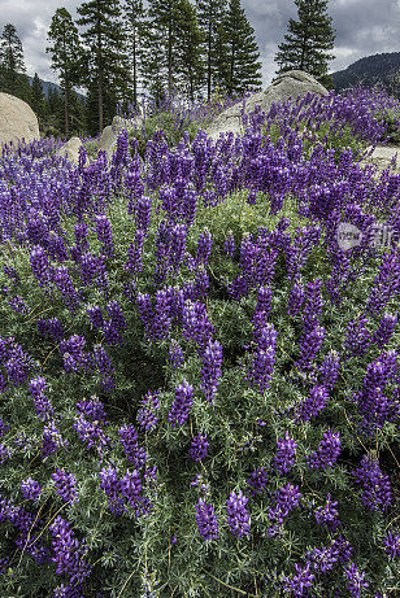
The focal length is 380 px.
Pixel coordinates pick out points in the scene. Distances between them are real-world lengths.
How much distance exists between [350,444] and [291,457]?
2.12ft

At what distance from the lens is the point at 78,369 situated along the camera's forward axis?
3347 mm

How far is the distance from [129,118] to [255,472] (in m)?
14.7

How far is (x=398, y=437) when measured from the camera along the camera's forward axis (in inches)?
122

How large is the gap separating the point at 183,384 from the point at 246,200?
2.69 metres

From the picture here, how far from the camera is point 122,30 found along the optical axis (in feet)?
117

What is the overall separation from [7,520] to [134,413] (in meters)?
1.19

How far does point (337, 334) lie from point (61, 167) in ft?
20.7

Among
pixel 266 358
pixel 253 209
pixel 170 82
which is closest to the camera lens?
pixel 266 358

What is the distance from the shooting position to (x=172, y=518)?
2.95 metres

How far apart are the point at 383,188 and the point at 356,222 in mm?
1351

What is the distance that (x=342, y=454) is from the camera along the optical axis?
3.38m

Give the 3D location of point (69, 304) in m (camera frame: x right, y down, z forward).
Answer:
(-1.24, 0.00, 3.70)

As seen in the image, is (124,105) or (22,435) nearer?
(22,435)

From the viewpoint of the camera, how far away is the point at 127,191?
16.3ft

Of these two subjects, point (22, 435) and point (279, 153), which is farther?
point (279, 153)

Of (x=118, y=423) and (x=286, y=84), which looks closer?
(x=118, y=423)

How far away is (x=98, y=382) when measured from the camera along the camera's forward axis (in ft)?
11.2

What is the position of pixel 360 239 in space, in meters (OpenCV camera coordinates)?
(1.65, -0.66, 3.93)

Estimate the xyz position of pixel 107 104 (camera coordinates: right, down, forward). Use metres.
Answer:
(-13.75, -29.20, 52.67)

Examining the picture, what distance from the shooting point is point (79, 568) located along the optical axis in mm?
2789

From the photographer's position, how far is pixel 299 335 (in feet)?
12.2

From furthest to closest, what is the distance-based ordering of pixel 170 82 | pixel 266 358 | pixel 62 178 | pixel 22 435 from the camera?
pixel 170 82 → pixel 62 178 → pixel 22 435 → pixel 266 358
